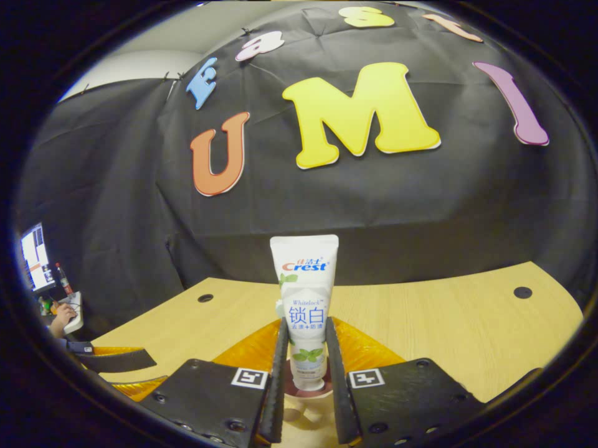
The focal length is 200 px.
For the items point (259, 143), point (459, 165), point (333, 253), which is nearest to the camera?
point (333, 253)

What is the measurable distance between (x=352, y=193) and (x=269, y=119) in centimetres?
34.8

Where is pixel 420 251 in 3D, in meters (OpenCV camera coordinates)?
(0.277, 0.069, 0.390)

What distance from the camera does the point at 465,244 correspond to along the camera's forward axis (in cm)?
33.6

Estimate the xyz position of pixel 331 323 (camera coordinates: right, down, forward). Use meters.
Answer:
(0.020, 0.075, 0.116)

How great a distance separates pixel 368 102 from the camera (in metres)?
0.370

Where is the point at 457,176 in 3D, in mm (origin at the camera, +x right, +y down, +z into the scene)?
(331, -118, 309)

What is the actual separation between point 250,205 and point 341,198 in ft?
0.867

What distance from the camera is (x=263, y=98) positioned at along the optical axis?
0.502 m

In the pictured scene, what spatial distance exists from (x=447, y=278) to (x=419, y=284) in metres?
0.079

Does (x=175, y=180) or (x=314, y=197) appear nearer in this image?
(x=314, y=197)

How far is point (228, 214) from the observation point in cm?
60.7

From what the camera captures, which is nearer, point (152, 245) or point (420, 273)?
point (420, 273)

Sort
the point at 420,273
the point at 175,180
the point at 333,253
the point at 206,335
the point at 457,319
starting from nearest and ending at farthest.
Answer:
the point at 333,253 < the point at 457,319 < the point at 206,335 < the point at 420,273 < the point at 175,180

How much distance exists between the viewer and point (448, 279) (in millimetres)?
377

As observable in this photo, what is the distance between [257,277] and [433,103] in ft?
2.470

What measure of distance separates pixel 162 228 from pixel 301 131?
2.721 ft

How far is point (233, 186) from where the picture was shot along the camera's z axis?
1.924 ft

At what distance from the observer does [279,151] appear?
1.640 feet

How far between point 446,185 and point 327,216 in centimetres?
28.7

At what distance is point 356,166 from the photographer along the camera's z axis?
0.418 meters

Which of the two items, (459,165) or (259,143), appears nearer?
(459,165)

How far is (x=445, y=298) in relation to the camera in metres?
0.321
